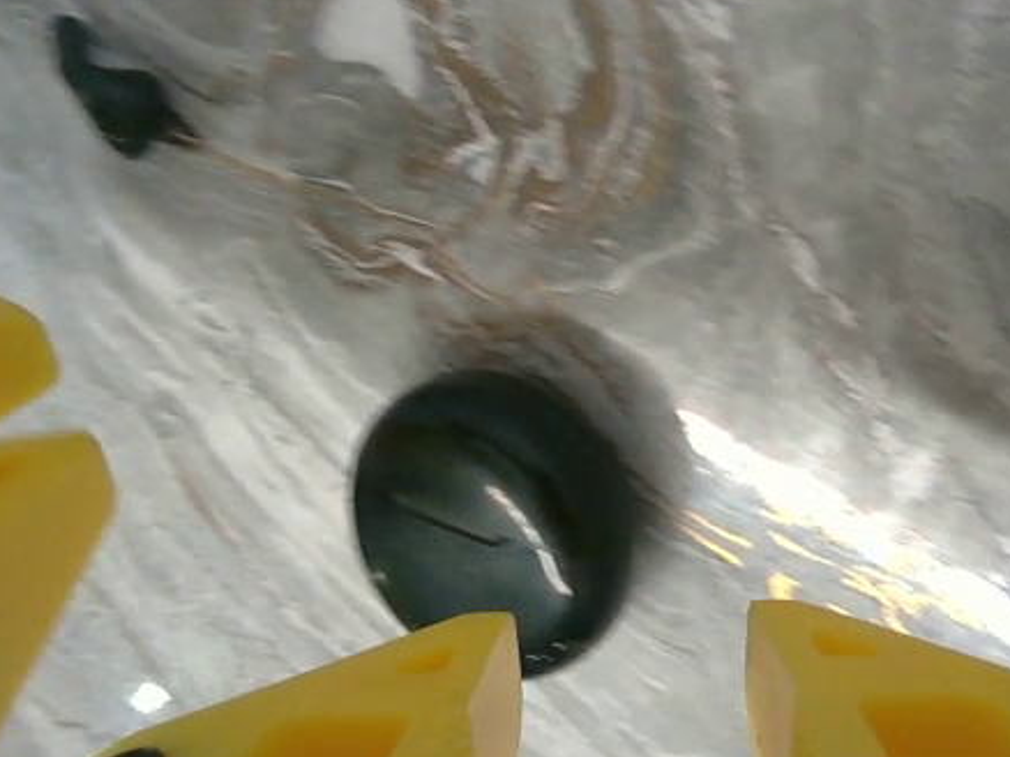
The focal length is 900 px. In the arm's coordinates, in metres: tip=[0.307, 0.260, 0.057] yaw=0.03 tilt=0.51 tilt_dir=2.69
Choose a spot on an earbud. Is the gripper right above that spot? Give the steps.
Earbud: at (118, 100)
Spot straight below the gripper: (762, 490)
Gap right in the image: about -0.115 m
Gap up in the image: about 0.055 m
Image right, in the arm's axes = (cos(yaw), sin(yaw)) = (cos(0.03), sin(0.03)) = (1.000, 0.030)
Image up, in the arm's axes = (-sin(yaw), cos(yaw)) = (-0.030, 1.000)
Move = gap right * image right + gap up * image up = -0.115 * (1.000, 0.030) + 0.055 * (-0.030, 1.000) = (-0.117, 0.052) m
Goal = tip + move = (0.307, 0.260) + (-0.117, 0.052) = (0.190, 0.312) m
Length of the move = sqrt((-0.117)^2 + 0.052^2) = 0.128 m
Lined up (within 0.02 m)? 0.128 >= 0.02, so no
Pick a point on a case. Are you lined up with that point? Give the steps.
Case: at (492, 513)
Spot straight below the gripper: (762, 490)
Gap right in the image: about -0.033 m
Gap up in the image: about -0.002 m
Image right, in the arm's axes = (cos(yaw), sin(yaw)) = (cos(0.03), sin(0.03)) = (1.000, 0.030)
Image up, in the arm's axes = (-sin(yaw), cos(yaw)) = (-0.030, 1.000)
Move = gap right * image right + gap up * image up = -0.033 * (1.000, 0.030) + (-0.002) * (-0.030, 1.000) = (-0.033, -0.003) m
Goal = tip + move = (0.307, 0.260) + (-0.033, -0.003) = (0.274, 0.257) m
Length of the move = sqrt((-0.033)^2 + (-0.003)^2) = 0.033 m
Lined up (within 0.02 m)? 0.033 >= 0.02, so no
